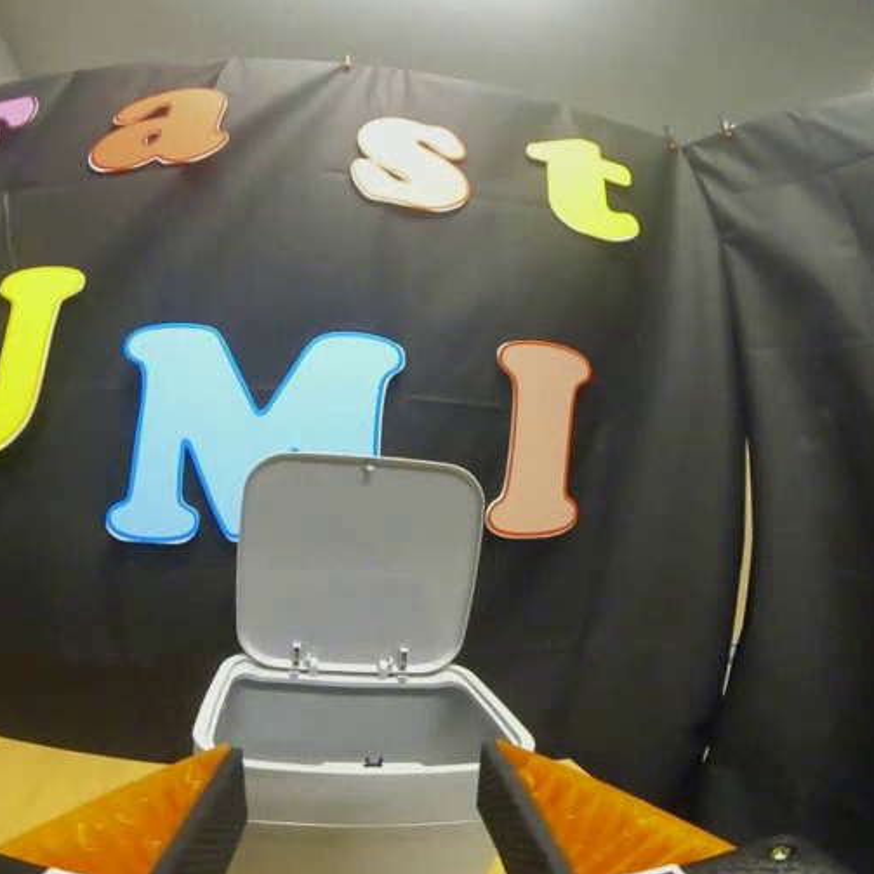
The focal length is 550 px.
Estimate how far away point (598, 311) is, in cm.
70.6
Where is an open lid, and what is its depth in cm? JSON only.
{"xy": [360, 563], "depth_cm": 42.1}
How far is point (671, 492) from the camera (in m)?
0.726
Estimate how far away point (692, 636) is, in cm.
70.6
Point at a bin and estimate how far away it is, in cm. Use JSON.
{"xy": [357, 840], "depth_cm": 25.5}
